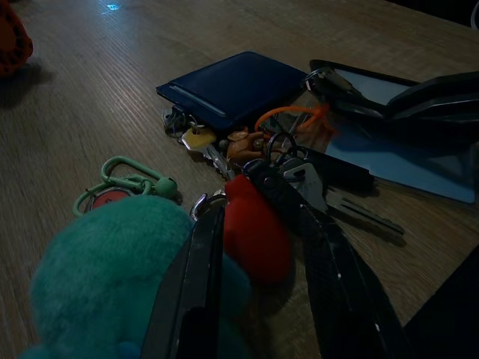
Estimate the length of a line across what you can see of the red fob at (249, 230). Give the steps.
Physical span ≈ 4.3 cm
Endpoints: (227, 202), (285, 276)
Span in the image = sqrt((285 - 227)^2 + (276 - 202)^2) = 94 px
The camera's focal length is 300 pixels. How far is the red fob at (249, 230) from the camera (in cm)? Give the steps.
Depth = focal length * physical span / span in the image = 300 * 4.3 / 94 = 13.7 cm
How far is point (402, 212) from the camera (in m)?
0.171
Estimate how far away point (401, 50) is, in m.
0.291
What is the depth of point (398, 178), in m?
0.186
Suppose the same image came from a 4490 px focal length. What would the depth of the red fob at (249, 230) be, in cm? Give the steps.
Depth = focal length * physical span / span in the image = 4490 * 4.3 / 94 = 205.4 cm
